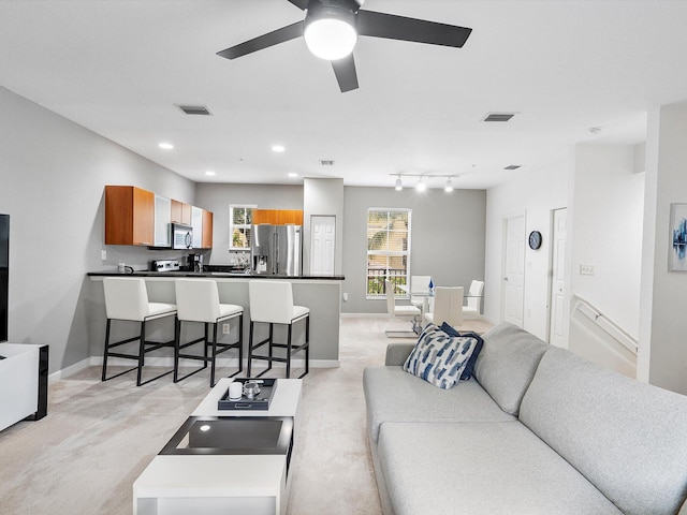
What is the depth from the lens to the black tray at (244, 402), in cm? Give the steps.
Edge pixels: (218, 399), (272, 399)
Real size across the view ≈ 29.7 cm
Apparent size = 272 - 218 = 54 px
Focal length ≈ 380 px
Depth = focal length · real size / apparent size = 380 · 29.7 / 54 = 209.0 cm
